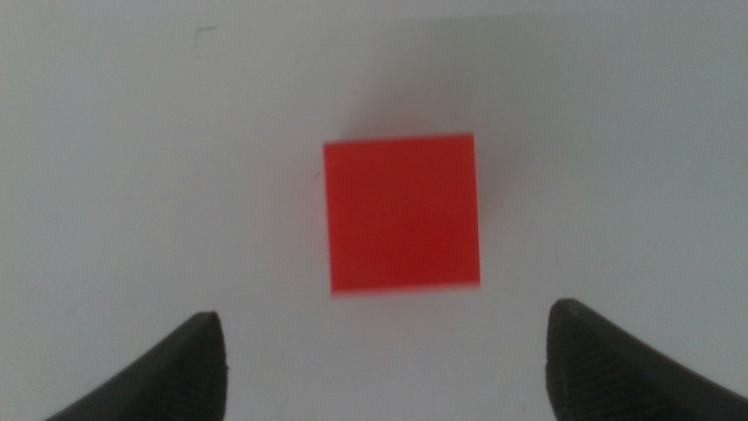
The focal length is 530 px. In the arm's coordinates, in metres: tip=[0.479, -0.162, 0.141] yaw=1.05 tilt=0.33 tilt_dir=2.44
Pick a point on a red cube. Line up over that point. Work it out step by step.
Red cube: pixel (402, 213)
Going straight down, the gripper lands at: (377, 300)
Error right in the image: about 0.009 m
Error up in the image: about 0.028 m
Image right, in the arm's axes = (cos(yaw), sin(yaw)) = (cos(1.05), sin(1.05)) = (0.498, 0.867)
Image up, in the arm's axes = (-sin(yaw), cos(yaw)) = (-0.867, 0.498)
Move = error right * image right + error up * image up = 0.009 * (0.498, 0.867) + 0.028 * (-0.867, 0.498) = (-0.020, 0.022) m
Goal = tip + move = (0.479, -0.162) + (-0.020, 0.022) = (0.459, -0.140) m
Length of the move = sqrt((-0.020)^2 + 0.022^2) = 0.030 m
Lined up to begin with (within 0.02 m)? 0.030 >= 0.02, so no
